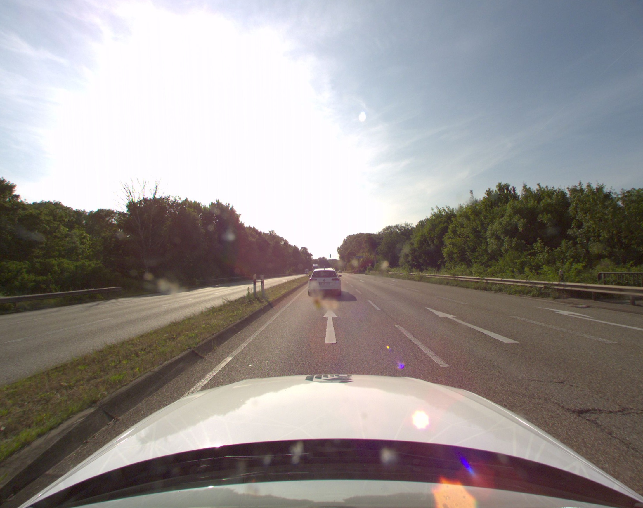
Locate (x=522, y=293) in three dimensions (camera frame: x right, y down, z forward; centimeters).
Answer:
(982, 193, 1368)

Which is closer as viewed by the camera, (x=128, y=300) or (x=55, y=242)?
(x=128, y=300)

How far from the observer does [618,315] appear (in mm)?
8102

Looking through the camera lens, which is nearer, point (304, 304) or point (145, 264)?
point (304, 304)

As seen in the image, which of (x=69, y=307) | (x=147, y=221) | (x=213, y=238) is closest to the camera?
(x=69, y=307)

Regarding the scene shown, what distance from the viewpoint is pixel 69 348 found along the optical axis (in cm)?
564

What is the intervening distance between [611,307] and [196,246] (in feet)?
131

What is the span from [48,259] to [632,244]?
38.3 metres

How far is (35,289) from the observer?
1882 cm

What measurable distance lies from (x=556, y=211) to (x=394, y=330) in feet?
61.4

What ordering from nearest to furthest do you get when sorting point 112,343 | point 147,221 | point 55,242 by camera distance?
point 112,343
point 55,242
point 147,221

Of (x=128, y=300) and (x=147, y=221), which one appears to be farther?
(x=147, y=221)

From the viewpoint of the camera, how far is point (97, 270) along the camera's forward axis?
22.5 metres

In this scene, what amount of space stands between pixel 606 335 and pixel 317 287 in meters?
10.1

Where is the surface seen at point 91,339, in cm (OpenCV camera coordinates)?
(-529, 195, 649)

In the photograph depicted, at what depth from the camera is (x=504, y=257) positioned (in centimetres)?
1833

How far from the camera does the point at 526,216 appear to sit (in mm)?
19084

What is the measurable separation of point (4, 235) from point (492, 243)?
114ft

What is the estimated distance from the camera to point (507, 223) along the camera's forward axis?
65.1ft

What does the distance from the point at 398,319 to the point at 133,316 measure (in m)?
8.93

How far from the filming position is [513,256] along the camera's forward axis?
56.7 feet

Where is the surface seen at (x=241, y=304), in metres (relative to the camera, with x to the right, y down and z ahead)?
(-3.01, 1.88, 10.62)

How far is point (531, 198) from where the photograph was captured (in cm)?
2107
